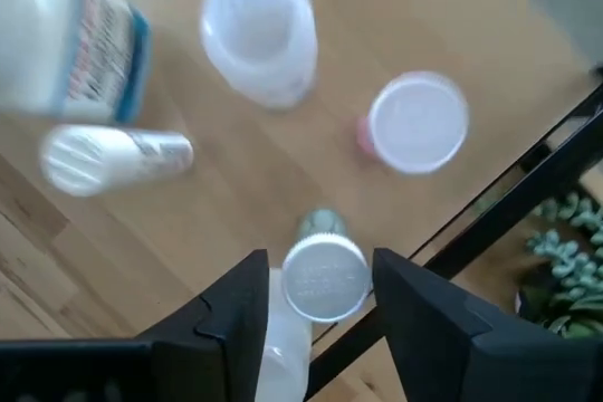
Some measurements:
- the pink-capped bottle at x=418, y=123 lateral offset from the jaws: Right: 2.4 centimetres.
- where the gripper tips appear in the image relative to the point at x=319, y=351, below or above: Above.
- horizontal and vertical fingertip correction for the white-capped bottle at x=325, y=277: Left: 0.1 centimetres / down: 0.3 centimetres.
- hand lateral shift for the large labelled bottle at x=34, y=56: Left: 8.0 centimetres.
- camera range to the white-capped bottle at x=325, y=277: 10.7 centimetres.
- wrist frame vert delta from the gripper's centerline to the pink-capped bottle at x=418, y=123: Up: 4.1 centimetres.
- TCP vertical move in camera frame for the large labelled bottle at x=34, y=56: Up.
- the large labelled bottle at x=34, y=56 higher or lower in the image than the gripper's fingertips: Higher.
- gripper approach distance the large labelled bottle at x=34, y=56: 0.8 centimetres.
